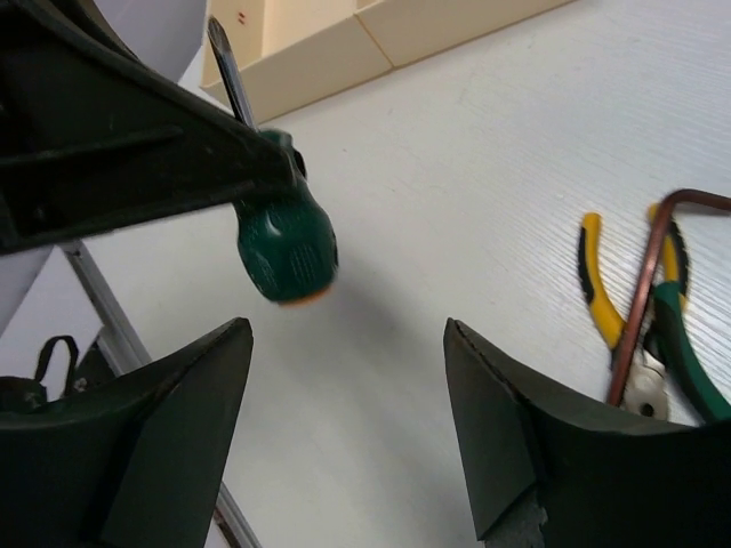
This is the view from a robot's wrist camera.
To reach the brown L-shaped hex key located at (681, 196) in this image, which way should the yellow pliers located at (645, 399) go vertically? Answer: up
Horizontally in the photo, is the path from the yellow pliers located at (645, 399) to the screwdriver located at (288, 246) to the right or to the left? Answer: left
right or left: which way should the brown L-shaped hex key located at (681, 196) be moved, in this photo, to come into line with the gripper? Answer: left
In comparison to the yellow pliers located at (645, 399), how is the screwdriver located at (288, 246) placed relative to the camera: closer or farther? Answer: closer
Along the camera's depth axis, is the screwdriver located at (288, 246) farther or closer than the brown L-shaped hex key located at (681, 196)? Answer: closer
